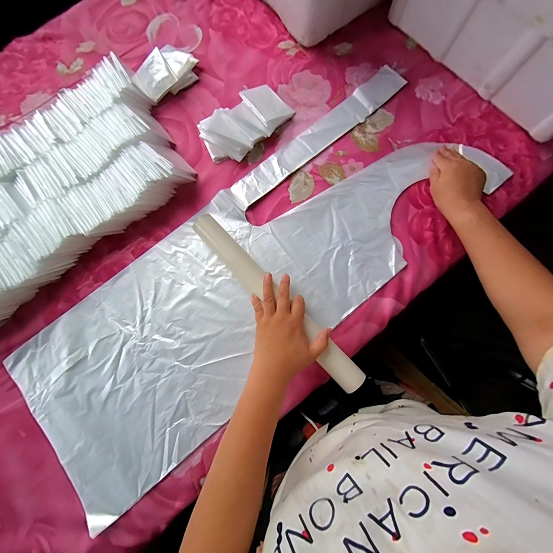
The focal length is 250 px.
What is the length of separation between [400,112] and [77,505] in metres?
0.85

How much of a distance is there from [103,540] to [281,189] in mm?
609

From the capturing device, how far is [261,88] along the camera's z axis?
0.47 metres

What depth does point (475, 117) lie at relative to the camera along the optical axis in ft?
1.56

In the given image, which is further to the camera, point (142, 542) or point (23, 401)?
point (23, 401)

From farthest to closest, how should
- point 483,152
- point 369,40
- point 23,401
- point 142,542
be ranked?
point 369,40 > point 483,152 > point 23,401 > point 142,542

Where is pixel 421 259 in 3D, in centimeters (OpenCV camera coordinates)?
(24.7, -2.9, 43.0)

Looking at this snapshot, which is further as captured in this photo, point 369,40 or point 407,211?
point 369,40

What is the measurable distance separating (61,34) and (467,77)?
32.41 inches

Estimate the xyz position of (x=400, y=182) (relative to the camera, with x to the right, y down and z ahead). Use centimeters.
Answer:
(22.6, -17.2, 46.1)

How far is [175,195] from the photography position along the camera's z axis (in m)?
0.46

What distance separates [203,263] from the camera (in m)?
0.43

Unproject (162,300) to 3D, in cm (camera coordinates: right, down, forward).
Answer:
(-19.7, 4.1, 42.0)

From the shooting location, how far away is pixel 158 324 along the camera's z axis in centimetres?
41.3

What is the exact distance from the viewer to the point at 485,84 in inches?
18.16

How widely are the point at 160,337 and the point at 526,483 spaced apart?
17.24 inches

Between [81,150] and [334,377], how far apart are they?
565 millimetres

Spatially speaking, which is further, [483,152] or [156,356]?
[483,152]

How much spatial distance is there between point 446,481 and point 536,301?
267 mm

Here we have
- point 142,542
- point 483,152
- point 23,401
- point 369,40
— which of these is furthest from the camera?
point 369,40

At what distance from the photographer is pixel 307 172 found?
1.519 ft

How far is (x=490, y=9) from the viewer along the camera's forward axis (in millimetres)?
396

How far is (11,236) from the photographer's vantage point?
0.39m
